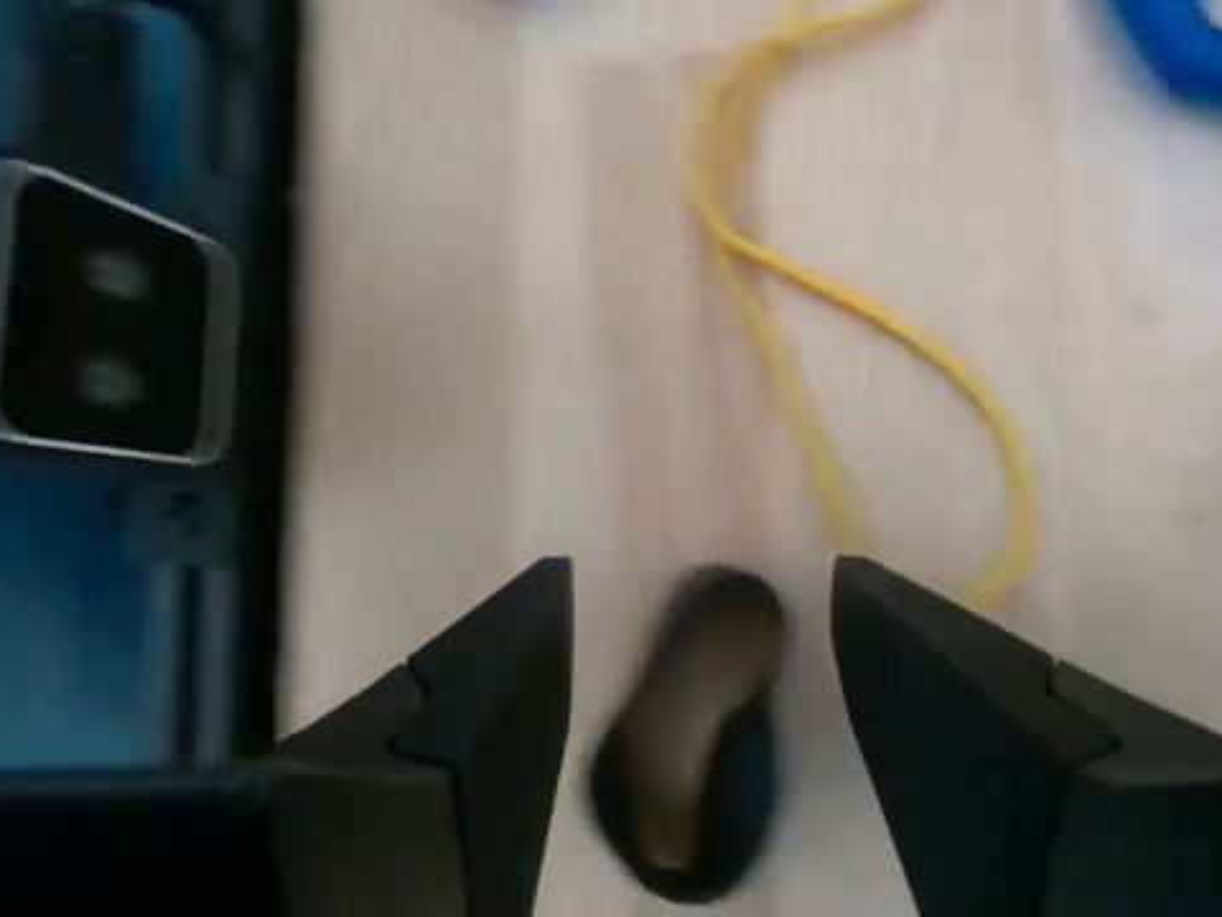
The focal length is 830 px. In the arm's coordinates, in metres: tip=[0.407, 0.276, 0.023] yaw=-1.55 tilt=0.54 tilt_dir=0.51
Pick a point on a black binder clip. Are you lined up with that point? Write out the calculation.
Black binder clip: pixel (686, 739)
Going straight down, the gripper lands at: (746, 588)
Offset right in the picture: about -0.008 m
Offset up in the picture: about -0.023 m
Picture right, in the arm's axes = (cos(yaw), sin(yaw)) = (cos(-1.55), sin(-1.55)) = (0.021, -1.000)
Picture up, in the arm's axes = (-sin(yaw), cos(yaw)) = (1.000, 0.021)
Move = offset right * picture right + offset up * picture up = -0.008 * (0.021, -1.000) + (-0.023) * (1.000, 0.021) = (-0.023, 0.008) m
New position = tip + move = (0.407, 0.276) + (-0.023, 0.008) = (0.384, 0.284) m
Length of the move = sqrt((-0.023)^2 + 0.008^2) = 0.024 m
Lined up (within 0.02 m)? 0.024 >= 0.02, so no
